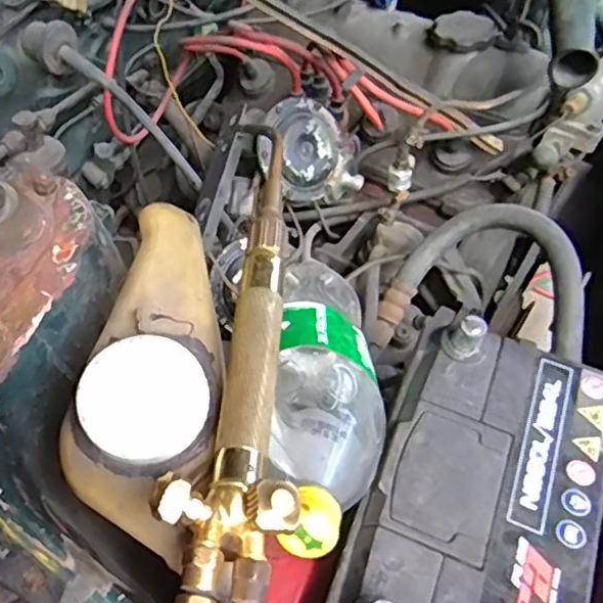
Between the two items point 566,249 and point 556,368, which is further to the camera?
point 566,249

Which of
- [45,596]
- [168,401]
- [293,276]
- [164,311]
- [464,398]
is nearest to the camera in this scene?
[45,596]

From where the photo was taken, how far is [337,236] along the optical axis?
0.77 metres

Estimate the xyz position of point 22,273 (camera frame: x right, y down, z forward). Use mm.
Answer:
(-176, -18, 386)

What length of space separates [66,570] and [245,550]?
8.6 cm

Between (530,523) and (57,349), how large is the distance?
0.29 meters

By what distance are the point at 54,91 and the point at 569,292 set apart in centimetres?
53.8

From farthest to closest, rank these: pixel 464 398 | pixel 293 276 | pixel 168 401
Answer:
pixel 293 276
pixel 464 398
pixel 168 401

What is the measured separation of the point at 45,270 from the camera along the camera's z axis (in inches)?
15.34

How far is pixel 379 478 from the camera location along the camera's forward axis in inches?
14.90

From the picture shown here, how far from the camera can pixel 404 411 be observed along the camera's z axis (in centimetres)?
41.4

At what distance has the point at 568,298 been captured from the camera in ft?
1.93

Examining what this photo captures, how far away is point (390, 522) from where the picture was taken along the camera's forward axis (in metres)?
0.36

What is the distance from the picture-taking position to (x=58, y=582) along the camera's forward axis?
28.5 centimetres

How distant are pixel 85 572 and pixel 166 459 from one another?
0.07 m

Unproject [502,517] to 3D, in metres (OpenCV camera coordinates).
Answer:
(0.110, 0.121, 0.373)

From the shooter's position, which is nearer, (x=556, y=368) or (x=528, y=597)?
(x=528, y=597)

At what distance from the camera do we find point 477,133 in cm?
70.3

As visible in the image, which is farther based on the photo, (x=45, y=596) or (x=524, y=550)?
(x=524, y=550)

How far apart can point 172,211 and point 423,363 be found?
0.632 ft

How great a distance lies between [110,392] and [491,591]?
226 millimetres

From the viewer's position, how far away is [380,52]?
77.6 centimetres

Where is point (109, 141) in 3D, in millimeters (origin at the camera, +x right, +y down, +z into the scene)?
(-235, -195, 769)
